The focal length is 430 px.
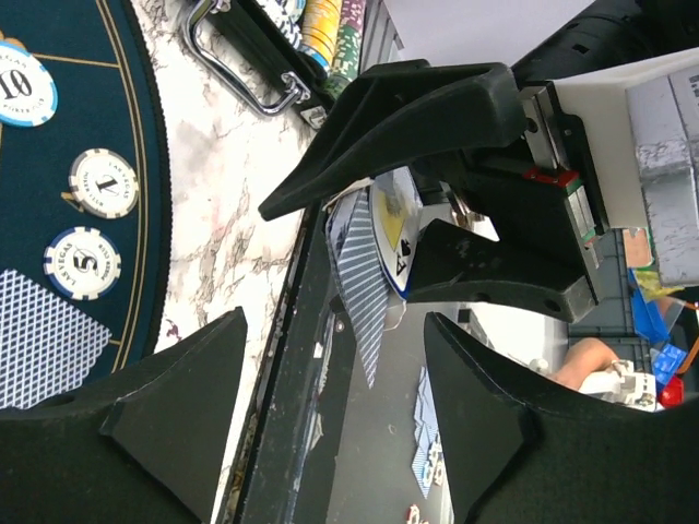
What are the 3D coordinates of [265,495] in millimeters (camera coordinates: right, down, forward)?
(-74, 192, 358)

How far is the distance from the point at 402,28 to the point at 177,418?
71.3 cm

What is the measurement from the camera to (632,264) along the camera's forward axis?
2192 mm

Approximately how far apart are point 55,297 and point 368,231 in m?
0.169

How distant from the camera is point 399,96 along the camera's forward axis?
0.173m

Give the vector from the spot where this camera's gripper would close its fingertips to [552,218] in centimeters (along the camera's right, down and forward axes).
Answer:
(8.0, -3.7, 0.8)

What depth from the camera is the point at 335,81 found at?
426 millimetres

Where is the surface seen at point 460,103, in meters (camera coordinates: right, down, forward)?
(0.032, -0.049, 0.128)

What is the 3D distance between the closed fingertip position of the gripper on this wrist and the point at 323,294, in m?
0.308

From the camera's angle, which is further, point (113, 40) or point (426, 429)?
point (426, 429)

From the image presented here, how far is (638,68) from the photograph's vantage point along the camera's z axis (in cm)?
11.6

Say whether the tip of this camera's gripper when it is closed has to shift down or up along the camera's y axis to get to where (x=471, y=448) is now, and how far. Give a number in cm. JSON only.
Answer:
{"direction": "down", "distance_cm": 2.0}

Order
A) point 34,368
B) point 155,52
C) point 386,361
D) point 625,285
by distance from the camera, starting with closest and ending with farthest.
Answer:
point 34,368
point 155,52
point 386,361
point 625,285

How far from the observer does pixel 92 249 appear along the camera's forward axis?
0.774ft

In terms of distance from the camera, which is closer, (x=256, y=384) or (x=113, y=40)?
(x=113, y=40)

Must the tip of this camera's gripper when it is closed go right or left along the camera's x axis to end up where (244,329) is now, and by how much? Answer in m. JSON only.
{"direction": "left", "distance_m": 0.032}

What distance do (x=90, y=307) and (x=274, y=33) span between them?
0.817ft

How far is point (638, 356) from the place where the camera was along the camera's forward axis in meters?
1.988

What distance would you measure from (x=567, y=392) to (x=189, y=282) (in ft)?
0.892

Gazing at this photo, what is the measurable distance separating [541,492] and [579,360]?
1.117 meters

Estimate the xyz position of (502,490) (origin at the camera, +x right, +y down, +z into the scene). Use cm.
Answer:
(2.6, 3.9, 7.3)

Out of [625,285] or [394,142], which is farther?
[625,285]

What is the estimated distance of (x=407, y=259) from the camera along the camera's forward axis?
21.6cm

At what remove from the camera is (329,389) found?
44.7 centimetres

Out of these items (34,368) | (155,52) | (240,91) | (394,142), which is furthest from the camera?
(240,91)

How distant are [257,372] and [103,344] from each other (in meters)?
0.141

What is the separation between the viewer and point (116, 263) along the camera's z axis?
24.7 cm
